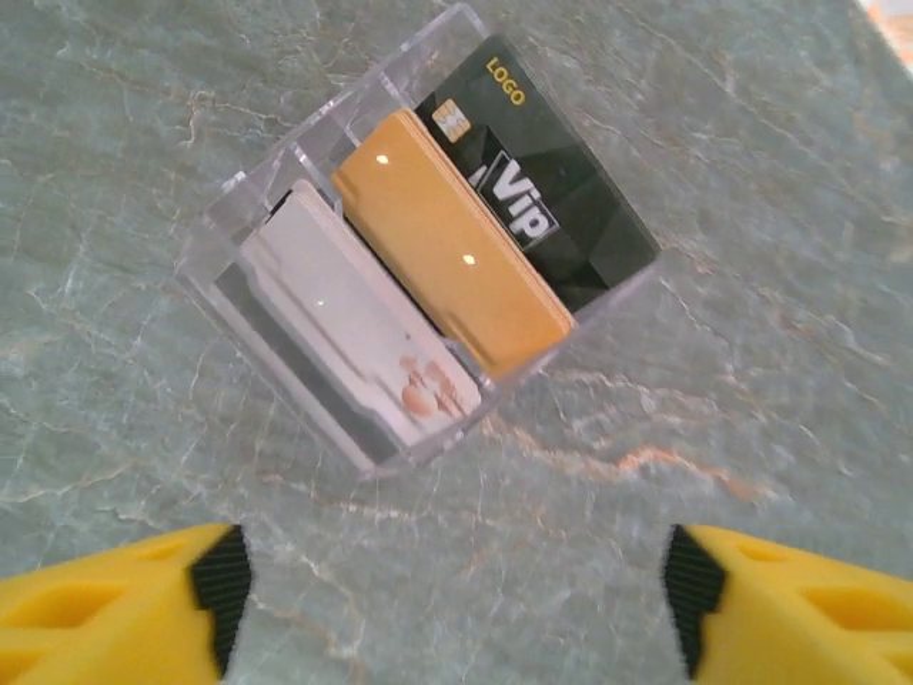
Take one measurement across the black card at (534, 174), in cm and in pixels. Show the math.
True span: about 8.4 cm
Opposite edges: (457, 70), (616, 284)
Span in the image = sqrt((616 - 457)^2 + (284 - 70)^2) = 267 px
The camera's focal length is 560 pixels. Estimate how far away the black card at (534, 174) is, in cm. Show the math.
Distance from the camera = focal length * true span / span in the image = 560 * 8.4 / 267 = 17.6 cm
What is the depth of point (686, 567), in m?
0.090
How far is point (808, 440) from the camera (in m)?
0.278
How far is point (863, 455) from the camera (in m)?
0.289
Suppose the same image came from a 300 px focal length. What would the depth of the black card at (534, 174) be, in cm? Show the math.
Distance from the camera = focal length * true span / span in the image = 300 * 8.4 / 267 = 9.4 cm
